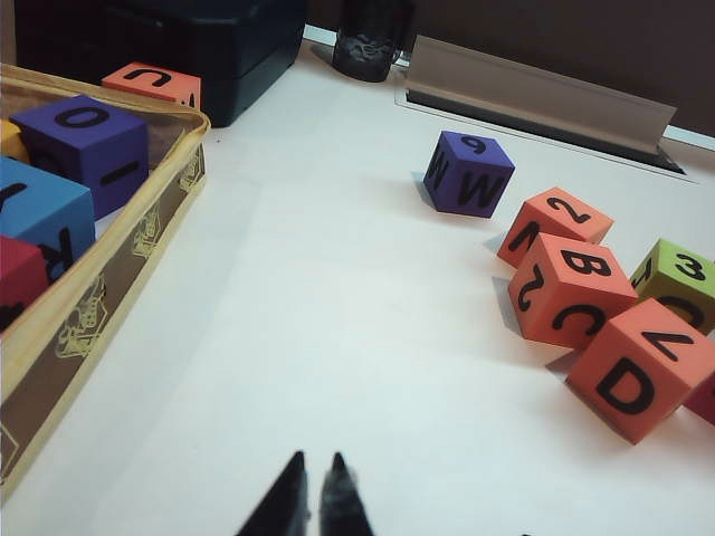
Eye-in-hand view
depth of the spot at pixel (514, 182)
Answer in cm. Return JSON.

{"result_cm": 50.4}

If you measured from the camera, would the spot at pixel (242, 250) or the spot at pixel (390, 369) be closer? Return JSON.

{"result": "spot at pixel (390, 369)"}

am i right that the spot at pixel (545, 112) is further from camera than the spot at pixel (332, 188)
Return JSON.

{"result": true}

the spot at pixel (543, 37) or the spot at pixel (678, 401) nearer to camera
Return JSON.

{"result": "spot at pixel (678, 401)"}

Estimate the real-world distance between the spot at pixel (332, 188) and the spot at pixel (514, 182). Answer in cm. Return JSON.

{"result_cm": 20.0}

